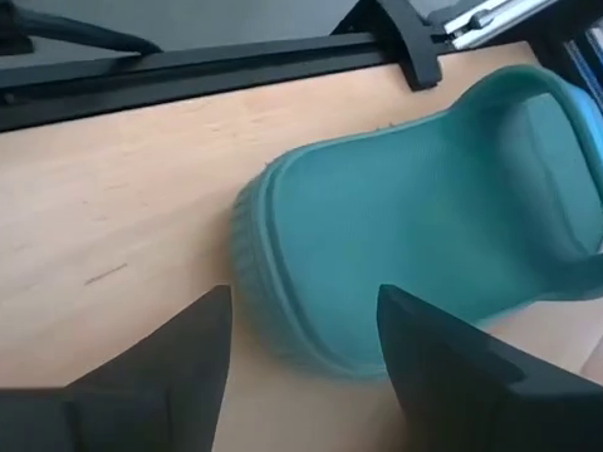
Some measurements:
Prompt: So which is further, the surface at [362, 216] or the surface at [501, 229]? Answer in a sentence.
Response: I'd go with the surface at [501, 229].

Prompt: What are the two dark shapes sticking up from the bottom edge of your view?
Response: Your gripper's fingers

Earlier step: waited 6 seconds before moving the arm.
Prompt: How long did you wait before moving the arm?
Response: 6 seconds

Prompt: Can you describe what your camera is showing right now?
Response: A teal-green, rounded object with a raised rim, resembling a slide sandal, lies on a light wooden surface in front of black gripper fingers, with a black bar running along the top.

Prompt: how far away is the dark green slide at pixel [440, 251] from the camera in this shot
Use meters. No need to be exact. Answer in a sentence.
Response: The camera is 0.16 m from the dark green slide at pixel [440, 251].

